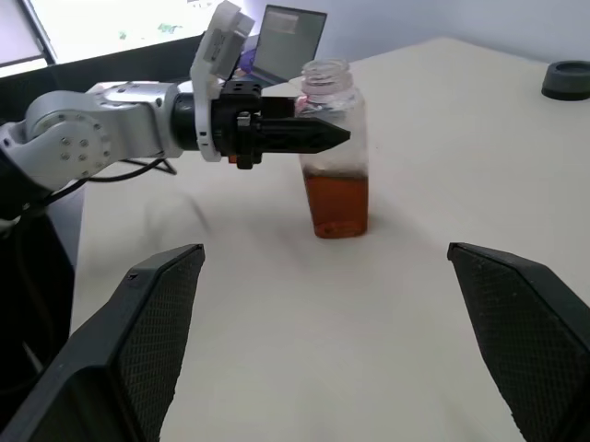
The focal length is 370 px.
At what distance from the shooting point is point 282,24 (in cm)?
107.5

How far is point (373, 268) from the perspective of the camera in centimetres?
31.7

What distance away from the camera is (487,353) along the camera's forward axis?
85mm

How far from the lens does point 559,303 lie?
2.59 inches

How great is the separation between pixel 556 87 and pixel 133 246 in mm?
595

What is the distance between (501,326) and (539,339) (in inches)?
0.51

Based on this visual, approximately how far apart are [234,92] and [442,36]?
28.62 inches

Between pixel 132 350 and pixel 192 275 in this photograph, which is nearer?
pixel 132 350

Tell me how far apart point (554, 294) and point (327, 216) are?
0.886ft

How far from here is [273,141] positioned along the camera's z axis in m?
0.286

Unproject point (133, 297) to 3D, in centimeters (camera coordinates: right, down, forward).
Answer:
(-3.0, 1.4, 6.8)

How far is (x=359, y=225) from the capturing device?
1.124 ft

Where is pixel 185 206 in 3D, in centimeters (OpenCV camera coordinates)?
(-12.4, -1.8, 42.6)

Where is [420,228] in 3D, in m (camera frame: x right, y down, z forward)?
(0.124, 0.007, 0.347)

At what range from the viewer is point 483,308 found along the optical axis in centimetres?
8.7

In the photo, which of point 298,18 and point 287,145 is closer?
point 287,145

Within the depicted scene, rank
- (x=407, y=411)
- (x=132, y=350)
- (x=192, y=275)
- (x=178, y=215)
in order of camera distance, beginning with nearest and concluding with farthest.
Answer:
(x=132, y=350) → (x=192, y=275) → (x=407, y=411) → (x=178, y=215)

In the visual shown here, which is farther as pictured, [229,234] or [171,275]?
[229,234]

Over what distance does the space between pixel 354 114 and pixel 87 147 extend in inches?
8.41

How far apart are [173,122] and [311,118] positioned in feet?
0.383

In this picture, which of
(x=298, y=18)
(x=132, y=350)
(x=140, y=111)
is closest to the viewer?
(x=132, y=350)

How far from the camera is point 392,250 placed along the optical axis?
1.084 feet

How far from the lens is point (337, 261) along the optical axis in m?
0.328
